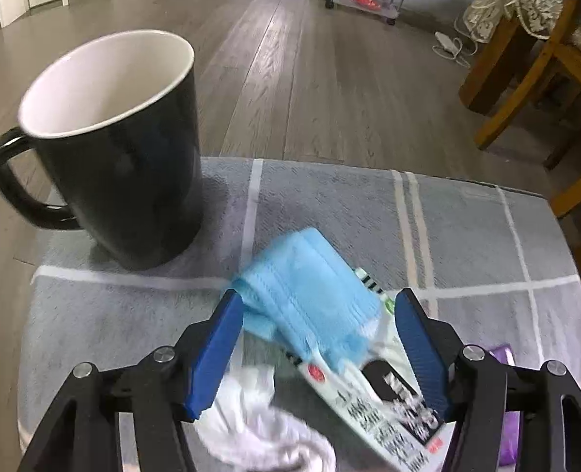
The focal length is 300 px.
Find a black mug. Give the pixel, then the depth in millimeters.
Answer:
[129, 178], 105 millimeters

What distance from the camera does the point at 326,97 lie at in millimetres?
668

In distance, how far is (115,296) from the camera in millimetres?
157

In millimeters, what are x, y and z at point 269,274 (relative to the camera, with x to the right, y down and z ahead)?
(-10, 18, 142)

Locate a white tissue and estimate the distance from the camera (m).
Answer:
[274,439], 0.120 m

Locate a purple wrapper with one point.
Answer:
[507,430]

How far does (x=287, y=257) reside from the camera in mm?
148

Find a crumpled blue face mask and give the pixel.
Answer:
[304, 265]

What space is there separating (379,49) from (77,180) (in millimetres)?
1091

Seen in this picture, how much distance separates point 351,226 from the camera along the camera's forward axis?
208 mm

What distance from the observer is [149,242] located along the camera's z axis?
0.484 ft

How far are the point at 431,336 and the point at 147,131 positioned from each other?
0.117m

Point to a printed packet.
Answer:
(386, 410)

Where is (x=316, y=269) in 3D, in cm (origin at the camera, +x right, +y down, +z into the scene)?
(1.3, 1.7, 14.8)

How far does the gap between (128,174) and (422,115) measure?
0.791 meters

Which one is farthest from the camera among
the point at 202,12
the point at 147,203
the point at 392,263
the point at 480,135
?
the point at 202,12

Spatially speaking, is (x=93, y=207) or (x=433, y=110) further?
(x=433, y=110)

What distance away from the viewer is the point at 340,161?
1.844 ft

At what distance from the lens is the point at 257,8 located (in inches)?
37.17

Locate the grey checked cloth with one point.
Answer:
(468, 236)

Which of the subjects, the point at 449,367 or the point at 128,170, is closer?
the point at 449,367

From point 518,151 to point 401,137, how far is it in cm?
48.5

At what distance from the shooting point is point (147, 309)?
0.158 metres
